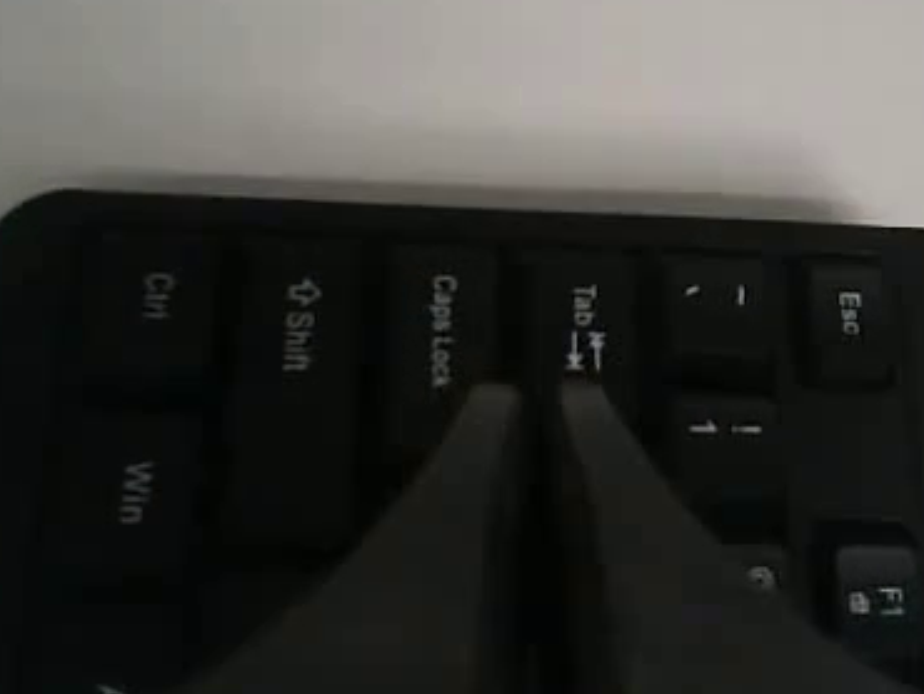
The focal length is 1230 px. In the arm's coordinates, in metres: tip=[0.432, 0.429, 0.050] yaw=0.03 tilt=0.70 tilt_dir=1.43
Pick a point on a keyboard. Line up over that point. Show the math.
Keyboard: pixel (191, 393)
Where the gripper would land: (463, 562)
Error right in the image ≈ -0.037 m
Error up in the image ≈ 0.019 m
Image right, in the arm's axes = (cos(yaw), sin(yaw)) = (cos(0.03), sin(0.03)) = (1.000, 0.030)
Image up, in the arm's axes = (-sin(yaw), cos(yaw)) = (-0.030, 1.000)
Move = error right × image right + error up × image up = -0.037 × (1.000, 0.030) + 0.019 × (-0.030, 1.000) = (-0.038, 0.018) m
Goal = tip + move = (0.432, 0.429) + (-0.038, 0.018) = (0.394, 0.447) m
Length of the move = √((-0.038)² + 0.018²) = 0.042 m
Lined up before the move (within 0.02 m)? 0.042 ≥ 0.02, so no
